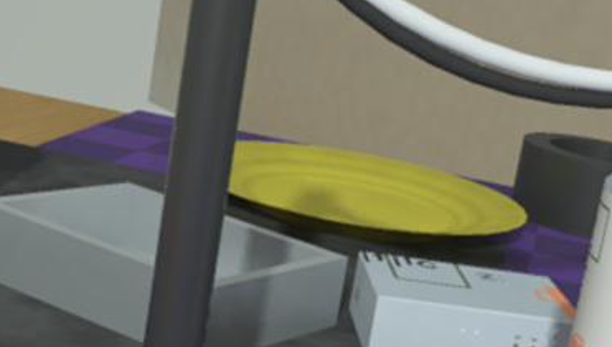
Seen from the camera, the plate at 365,194 lies at a depth of 84 centimeters.
The range from the camera to the box at 461,318 is 54 centimeters.
Between the spot at pixel 560,309 and the spot at pixel 121,167, the one that comes first in depth is the spot at pixel 560,309.
The spot at pixel 487,291 sits 57 centimeters from the camera.
The depth of the spot at pixel 436,273 is 58 centimeters.
Looking through the camera, the spot at pixel 190,200 is about 38 centimeters away.
